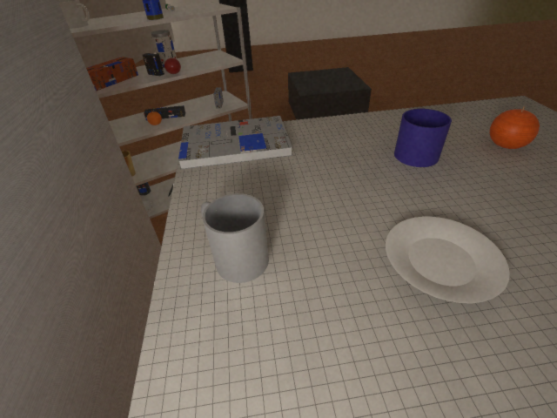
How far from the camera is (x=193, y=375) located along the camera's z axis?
33.7 cm

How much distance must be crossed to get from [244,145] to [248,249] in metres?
0.341

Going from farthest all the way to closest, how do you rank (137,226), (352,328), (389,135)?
(137,226) > (389,135) > (352,328)

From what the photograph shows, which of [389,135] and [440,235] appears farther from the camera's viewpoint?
[389,135]

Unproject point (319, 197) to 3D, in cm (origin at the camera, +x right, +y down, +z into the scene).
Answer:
(7.4, -2.1, 56.0)

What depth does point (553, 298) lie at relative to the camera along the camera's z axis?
0.387 meters

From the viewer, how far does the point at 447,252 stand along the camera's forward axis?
1.462 feet

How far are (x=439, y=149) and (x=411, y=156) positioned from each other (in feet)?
0.166

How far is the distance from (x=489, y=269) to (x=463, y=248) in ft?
0.149

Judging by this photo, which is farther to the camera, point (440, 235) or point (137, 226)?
point (137, 226)

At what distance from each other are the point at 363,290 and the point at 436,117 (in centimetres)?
41.1

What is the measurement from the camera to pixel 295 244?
0.476 m

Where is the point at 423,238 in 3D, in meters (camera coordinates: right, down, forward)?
(0.216, 0.043, 0.467)

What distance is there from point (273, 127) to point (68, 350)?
0.575m

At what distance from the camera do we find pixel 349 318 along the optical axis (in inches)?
14.94

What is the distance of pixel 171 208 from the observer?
0.556 meters

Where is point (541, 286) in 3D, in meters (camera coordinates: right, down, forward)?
(0.336, 0.099, 0.400)

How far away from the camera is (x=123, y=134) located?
140.1 centimetres

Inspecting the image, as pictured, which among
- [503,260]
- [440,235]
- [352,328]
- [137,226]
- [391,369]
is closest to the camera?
[391,369]

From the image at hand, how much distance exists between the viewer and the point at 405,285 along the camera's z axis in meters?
0.412

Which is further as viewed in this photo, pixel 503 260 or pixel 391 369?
pixel 503 260

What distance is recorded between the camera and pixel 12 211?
16.48 inches

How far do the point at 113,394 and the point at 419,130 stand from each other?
77.2 cm
